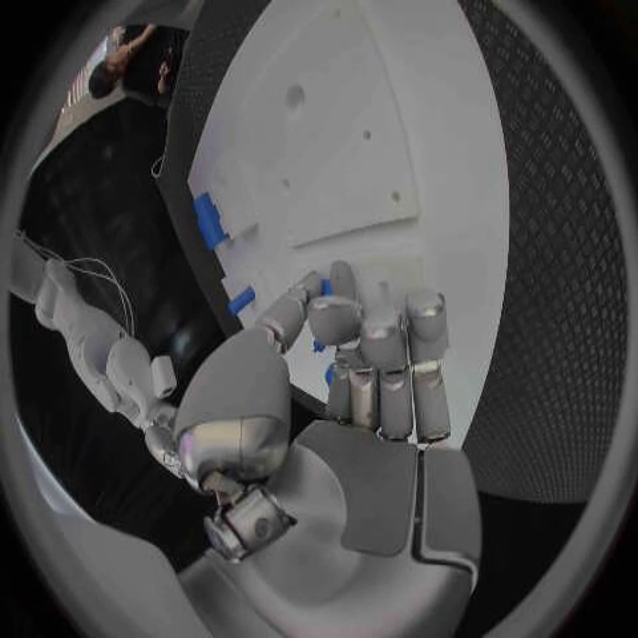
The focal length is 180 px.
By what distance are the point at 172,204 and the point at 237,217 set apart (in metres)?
0.437

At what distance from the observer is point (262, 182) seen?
5.38 inches

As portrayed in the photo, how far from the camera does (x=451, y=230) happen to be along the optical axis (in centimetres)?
7.7

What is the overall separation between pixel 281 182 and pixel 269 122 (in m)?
0.040

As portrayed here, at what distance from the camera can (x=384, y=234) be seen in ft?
0.334

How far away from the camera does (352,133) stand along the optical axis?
7.6 cm

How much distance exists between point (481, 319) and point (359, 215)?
9.2 centimetres

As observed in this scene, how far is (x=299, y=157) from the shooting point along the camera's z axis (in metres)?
0.102

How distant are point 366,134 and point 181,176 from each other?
375 mm

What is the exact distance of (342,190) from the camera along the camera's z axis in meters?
0.098

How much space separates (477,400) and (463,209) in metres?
0.121

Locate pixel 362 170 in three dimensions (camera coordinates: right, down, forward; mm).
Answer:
(22, -65, 85)

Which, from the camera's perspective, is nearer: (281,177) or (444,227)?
(444,227)

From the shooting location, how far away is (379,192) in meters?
0.086

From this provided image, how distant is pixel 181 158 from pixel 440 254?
39.9 centimetres

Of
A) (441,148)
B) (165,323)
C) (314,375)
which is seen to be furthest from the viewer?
(165,323)

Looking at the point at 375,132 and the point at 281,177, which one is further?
the point at 281,177

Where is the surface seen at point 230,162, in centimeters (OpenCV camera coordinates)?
(-8.9, -12.2, 13.6)

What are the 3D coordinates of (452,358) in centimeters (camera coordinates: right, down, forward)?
(9.6, 2.3, 11.0)

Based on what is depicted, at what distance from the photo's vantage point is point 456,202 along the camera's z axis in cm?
6.8

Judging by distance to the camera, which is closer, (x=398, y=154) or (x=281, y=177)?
(x=398, y=154)

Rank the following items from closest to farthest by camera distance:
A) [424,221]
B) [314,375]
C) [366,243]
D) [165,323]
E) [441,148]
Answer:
1. [441,148]
2. [424,221]
3. [366,243]
4. [314,375]
5. [165,323]

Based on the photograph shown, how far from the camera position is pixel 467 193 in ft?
0.205
